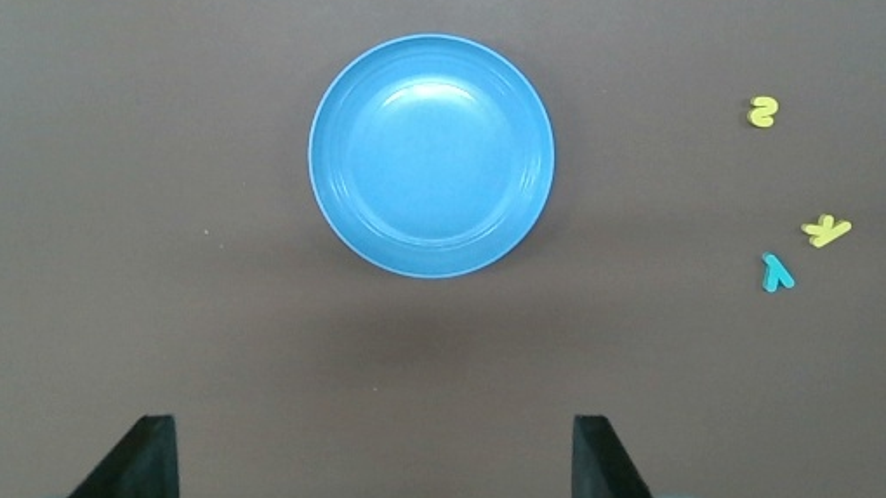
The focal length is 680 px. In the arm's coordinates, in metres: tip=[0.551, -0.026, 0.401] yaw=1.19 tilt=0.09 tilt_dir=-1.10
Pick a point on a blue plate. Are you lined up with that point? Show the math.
Blue plate: pixel (431, 155)
Spot straight below the gripper: (435, 174)
Offset right in the picture ≈ -0.003 m
Offset up in the picture ≈ 0.016 m
Picture right, in the arm's axes = (cos(yaw), sin(yaw)) = (cos(1.19), sin(1.19)) = (0.372, 0.928)
Picture up, in the arm's axes = (-sin(yaw), cos(yaw)) = (-0.928, 0.372)
Move = offset right · picture right + offset up · picture up = -0.003 · (0.372, 0.928) + 0.016 · (-0.928, 0.372) = (-0.016, 0.003) m
New position = tip + move = (0.551, -0.026) + (-0.016, 0.003) = (0.535, -0.023) m
Length of the move = √((-0.016)² + 0.003²) = 0.016 m
Lined up (within 0.02 m)? 0.016 < 0.02, so yes
